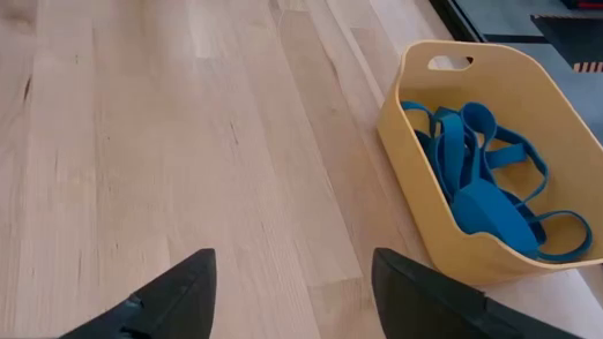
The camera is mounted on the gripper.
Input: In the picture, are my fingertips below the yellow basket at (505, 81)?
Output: Yes.
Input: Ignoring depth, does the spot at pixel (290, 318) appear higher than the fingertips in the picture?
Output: No.
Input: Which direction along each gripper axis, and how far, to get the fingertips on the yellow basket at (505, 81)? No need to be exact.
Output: Estimate: 221 millimetres right, 42 millimetres up and 270 millimetres forward.
